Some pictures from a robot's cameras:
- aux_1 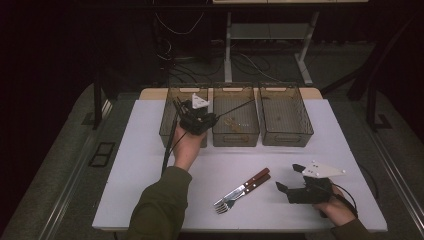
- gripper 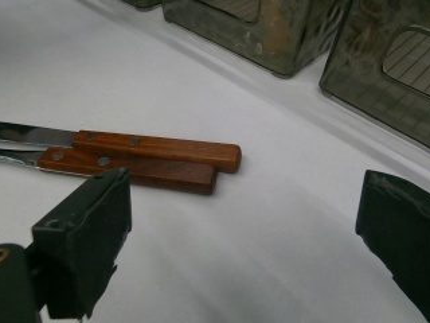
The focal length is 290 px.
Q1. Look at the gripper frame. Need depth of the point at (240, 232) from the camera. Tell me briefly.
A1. Somewhere near 14.3 centimetres.

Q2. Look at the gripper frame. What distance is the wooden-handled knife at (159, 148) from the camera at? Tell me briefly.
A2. Approximately 16.4 centimetres.

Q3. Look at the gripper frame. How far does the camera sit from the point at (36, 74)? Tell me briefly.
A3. The depth is 22.6 centimetres.

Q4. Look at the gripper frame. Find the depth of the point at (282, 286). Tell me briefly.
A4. 12.7 centimetres.

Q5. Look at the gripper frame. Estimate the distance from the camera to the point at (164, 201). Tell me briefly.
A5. Roughly 15.4 centimetres from the viewpoint.

